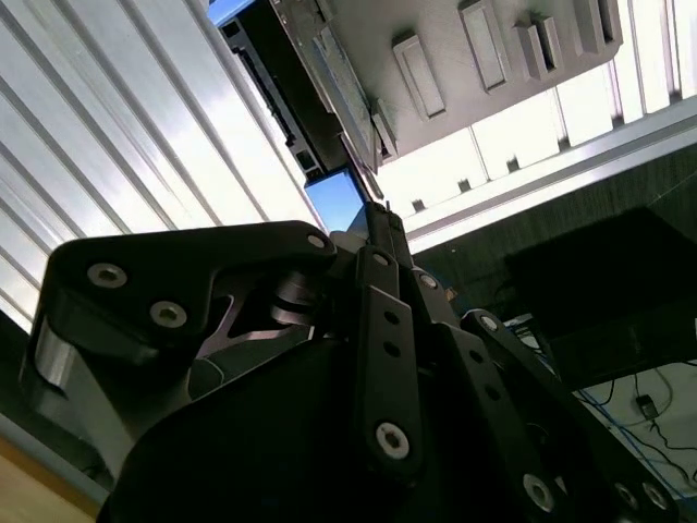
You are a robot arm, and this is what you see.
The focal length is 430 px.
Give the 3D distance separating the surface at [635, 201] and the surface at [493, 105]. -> It comes to 44.9 in.
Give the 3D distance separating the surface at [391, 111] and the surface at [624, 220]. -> It comes to 46.3 in.
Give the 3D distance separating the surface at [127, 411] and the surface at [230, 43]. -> It comes to 5.4 in.
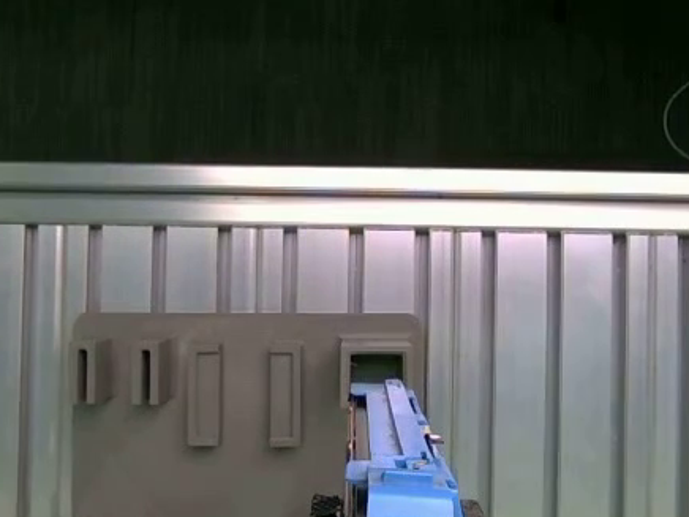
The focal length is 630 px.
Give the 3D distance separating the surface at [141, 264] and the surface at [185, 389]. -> It comes to 3.1 in.
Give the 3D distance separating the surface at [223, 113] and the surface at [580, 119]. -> It comes to 27.2 in.
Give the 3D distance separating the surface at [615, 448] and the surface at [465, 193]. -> It comes to 7.0 in.
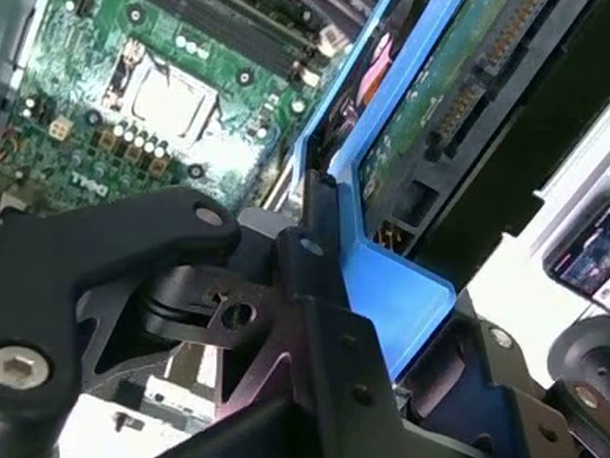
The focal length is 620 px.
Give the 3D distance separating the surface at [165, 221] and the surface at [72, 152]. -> It comes to 14.1 in.
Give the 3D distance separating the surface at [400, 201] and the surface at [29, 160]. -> It comes to 14.7 in.
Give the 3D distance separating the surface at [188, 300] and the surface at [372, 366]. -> It comes to 1.5 in.
